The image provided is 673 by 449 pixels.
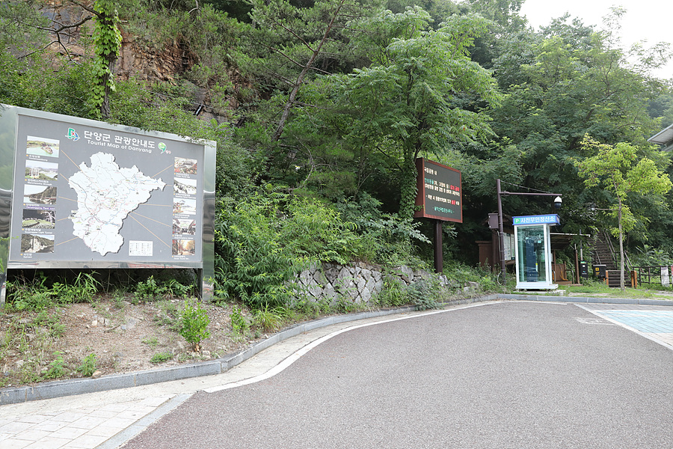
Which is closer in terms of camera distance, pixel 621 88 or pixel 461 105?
pixel 621 88

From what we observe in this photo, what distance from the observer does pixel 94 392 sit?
4703 millimetres

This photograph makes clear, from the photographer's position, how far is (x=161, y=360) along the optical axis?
5539mm

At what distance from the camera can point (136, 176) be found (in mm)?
7277

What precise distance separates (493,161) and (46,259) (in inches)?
842

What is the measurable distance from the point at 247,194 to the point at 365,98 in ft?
18.5

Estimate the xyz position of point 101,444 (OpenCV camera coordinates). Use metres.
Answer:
(-1.85, 1.73, 3.31)

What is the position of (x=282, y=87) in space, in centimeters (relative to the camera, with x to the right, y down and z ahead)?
(-218, -549, 1692)

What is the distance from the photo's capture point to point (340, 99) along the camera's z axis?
14.0 m

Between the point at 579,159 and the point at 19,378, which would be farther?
the point at 579,159

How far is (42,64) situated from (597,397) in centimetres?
1245

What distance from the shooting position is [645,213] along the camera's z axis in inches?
1080

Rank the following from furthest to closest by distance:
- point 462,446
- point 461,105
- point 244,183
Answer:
1. point 461,105
2. point 244,183
3. point 462,446

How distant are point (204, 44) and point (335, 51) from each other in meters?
5.67

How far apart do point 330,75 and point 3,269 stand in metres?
11.3

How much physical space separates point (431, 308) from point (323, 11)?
417 inches

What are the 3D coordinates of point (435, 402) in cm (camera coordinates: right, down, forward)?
(105, 188, 445)

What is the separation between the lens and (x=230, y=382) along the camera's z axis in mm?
5129

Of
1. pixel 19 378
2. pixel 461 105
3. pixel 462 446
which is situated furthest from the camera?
pixel 461 105

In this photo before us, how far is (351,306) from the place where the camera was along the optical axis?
10914mm

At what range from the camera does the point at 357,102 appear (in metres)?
14.0

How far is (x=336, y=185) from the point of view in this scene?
13078mm

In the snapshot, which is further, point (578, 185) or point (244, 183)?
point (578, 185)
